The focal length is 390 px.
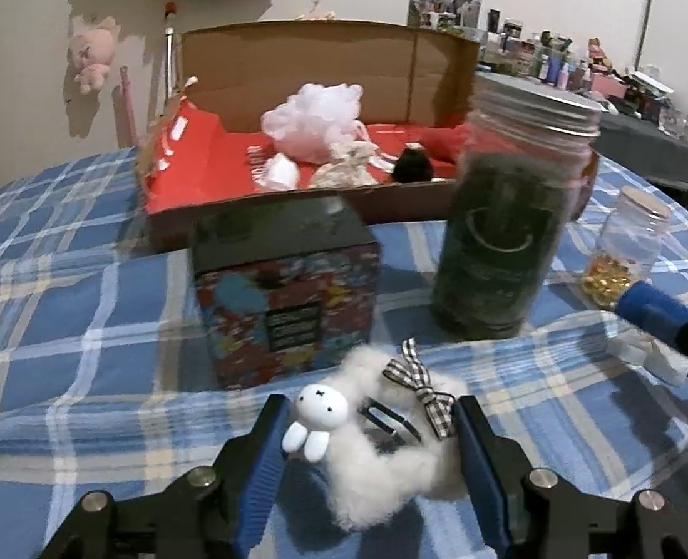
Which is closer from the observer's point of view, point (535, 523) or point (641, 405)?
point (535, 523)

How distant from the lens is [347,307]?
150 millimetres

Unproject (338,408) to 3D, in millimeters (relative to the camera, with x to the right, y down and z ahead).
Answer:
(-2, 36, 103)

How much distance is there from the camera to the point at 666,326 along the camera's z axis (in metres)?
0.14

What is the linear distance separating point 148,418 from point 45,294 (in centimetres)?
14.8

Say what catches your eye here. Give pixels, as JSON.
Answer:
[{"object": "white mesh pouf", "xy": [312, 114]}]

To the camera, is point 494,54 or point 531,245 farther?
point 494,54

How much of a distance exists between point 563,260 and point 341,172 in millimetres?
179

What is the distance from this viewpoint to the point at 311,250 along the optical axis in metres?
0.13

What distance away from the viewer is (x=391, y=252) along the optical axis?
0.24 m

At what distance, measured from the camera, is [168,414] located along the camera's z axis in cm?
13.6

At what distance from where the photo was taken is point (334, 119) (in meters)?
0.32

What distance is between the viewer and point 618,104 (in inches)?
43.50

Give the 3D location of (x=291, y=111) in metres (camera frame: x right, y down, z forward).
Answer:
(-0.049, -0.153, 0.325)

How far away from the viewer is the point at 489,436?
0.09 metres

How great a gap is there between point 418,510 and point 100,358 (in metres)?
0.16

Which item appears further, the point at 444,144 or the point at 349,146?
the point at 444,144

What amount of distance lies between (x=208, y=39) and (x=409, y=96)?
262mm
